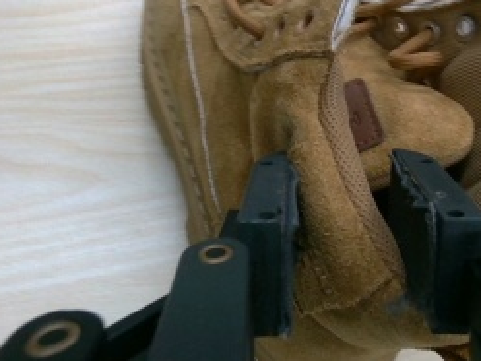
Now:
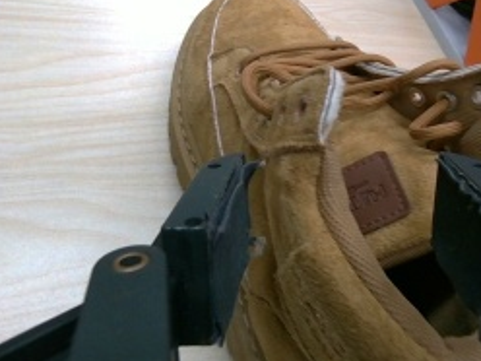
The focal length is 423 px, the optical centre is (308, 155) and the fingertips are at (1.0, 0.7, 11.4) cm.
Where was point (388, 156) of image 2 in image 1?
[366, 84]
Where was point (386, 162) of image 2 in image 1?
[363, 89]
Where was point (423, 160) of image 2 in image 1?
[401, 89]
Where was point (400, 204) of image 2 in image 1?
[374, 132]
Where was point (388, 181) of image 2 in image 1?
[364, 109]
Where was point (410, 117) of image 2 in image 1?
[390, 48]
